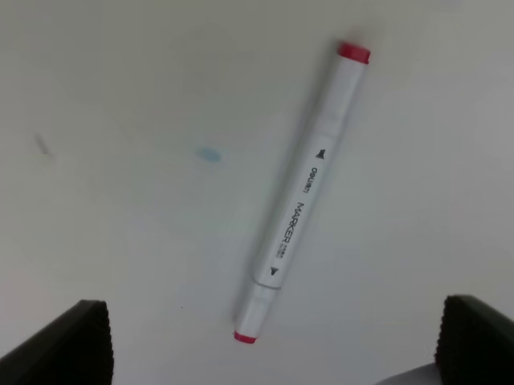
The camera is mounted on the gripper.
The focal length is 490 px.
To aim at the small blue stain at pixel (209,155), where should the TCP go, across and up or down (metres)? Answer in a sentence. Adjust 0.027 m left and 0.007 m up.
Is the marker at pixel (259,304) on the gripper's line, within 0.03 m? No
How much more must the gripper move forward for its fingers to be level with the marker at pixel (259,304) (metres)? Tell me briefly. 0.102 m along the approach axis.
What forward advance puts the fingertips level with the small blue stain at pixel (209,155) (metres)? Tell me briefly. Something like 0.108 m.
